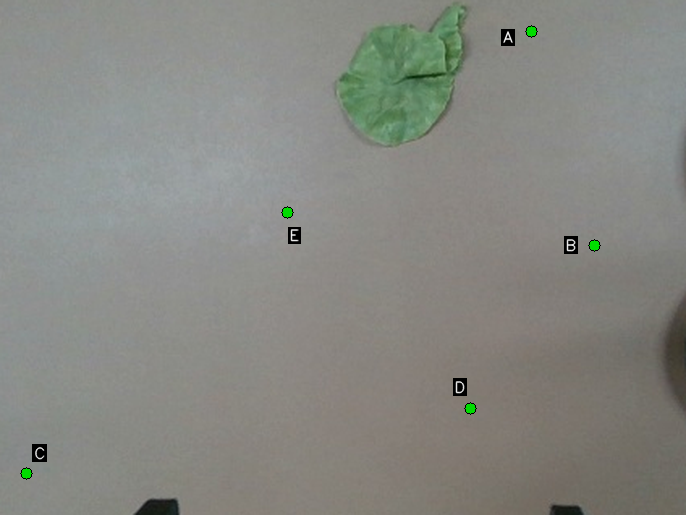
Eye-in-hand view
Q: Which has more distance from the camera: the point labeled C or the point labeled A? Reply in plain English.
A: The point labeled C, I'd say.
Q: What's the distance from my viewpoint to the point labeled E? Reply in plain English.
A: It's 65.1cm away.
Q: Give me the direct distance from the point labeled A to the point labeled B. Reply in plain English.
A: approx 22.0cm
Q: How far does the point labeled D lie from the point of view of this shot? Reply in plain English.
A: 64.8cm, roughly.
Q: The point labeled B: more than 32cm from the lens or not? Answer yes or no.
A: yes
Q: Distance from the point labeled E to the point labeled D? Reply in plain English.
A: It's about 27.9cm.
